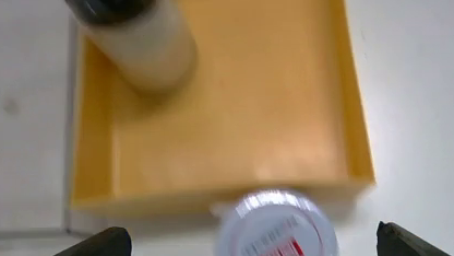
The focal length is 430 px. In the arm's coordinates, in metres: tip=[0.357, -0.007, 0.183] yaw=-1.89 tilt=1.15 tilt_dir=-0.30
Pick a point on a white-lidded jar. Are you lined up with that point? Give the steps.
White-lidded jar: pixel (276, 252)
Spot straight below the gripper: (263, 253)
Error right in the picture ~ 0.006 m
Error up in the picture ~ 0.001 m
Picture right, in the arm's axes = (cos(yaw), sin(yaw)) = (cos(-1.89), sin(-1.89)) = (-0.314, -0.949)
Picture up, in the arm's axes = (-sin(yaw), cos(yaw)) = (0.949, -0.314)
Move = error right * picture right + error up * picture up = 0.006 * (-0.314, -0.949) + 0.001 * (0.949, -0.314) = (-0.001, -0.006) m
New position = tip + move = (0.357, -0.007) + (-0.001, -0.006) = (0.356, -0.013) m
Distance to move = sqrt((-0.001)**2 + (-0.006)**2) = 0.006 m
Lined up (within 0.02 m)? 0.006 < 0.02, so yes
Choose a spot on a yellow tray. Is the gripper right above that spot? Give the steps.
Yellow tray: pixel (266, 115)
Spot straight below the gripper: (263, 253)
Error right in the picture ~ -0.003 m
Error up in the picture ~ 0.113 m
Picture right, in the arm's axes = (cos(yaw), sin(yaw)) = (cos(-1.89), sin(-1.89)) = (-0.314, -0.949)
Picture up, in the arm's axes = (-sin(yaw), cos(yaw)) = (0.949, -0.314)
Move = error right * picture right + error up * picture up = -0.003 * (-0.314, -0.949) + 0.113 * (0.949, -0.314) = (0.108, -0.033) m
New position = tip + move = (0.357, -0.007) + (0.108, -0.033) = (0.465, -0.040) m
Distance to move = sqrt(0.108**2 + (-0.033)**2) = 0.113 m
Lined up (within 0.02 m)? 0.113 >= 0.02, so no
